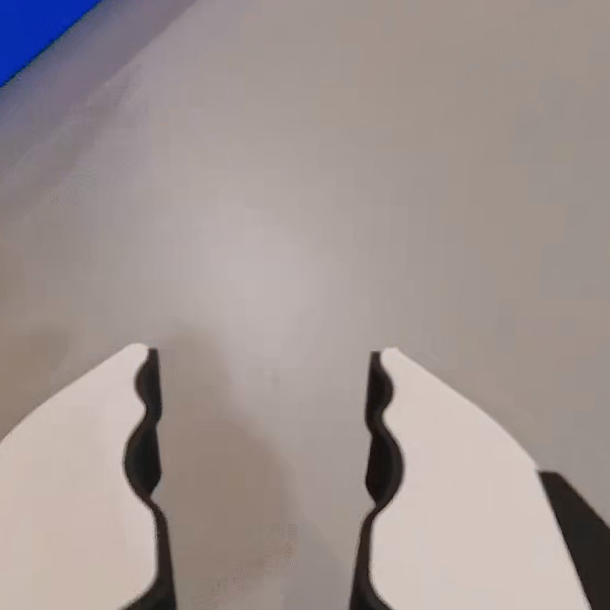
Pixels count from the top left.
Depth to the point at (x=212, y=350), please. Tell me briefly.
The depth of the point at (x=212, y=350) is 25.7 centimeters.
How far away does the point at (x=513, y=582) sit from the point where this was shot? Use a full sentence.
The camera sees the point at (x=513, y=582) at a depth of 7.3 centimeters.
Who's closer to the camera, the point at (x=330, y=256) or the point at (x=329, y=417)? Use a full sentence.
Comparing the point at (x=330, y=256) with the point at (x=329, y=417), the nearer to the camera is the point at (x=329, y=417).
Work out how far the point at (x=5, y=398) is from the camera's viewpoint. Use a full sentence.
The estimated depth of the point at (x=5, y=398) from the camera is 27.1 centimeters.
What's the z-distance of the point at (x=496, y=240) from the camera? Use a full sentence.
The distance between the lens and the point at (x=496, y=240) is 25.4 centimeters.
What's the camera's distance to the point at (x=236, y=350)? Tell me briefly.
The point at (x=236, y=350) sits 25.4 centimeters from the camera.
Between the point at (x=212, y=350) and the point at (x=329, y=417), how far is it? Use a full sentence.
A straight line from the point at (x=329, y=417) to the point at (x=212, y=350) would be 6.4 centimeters long.
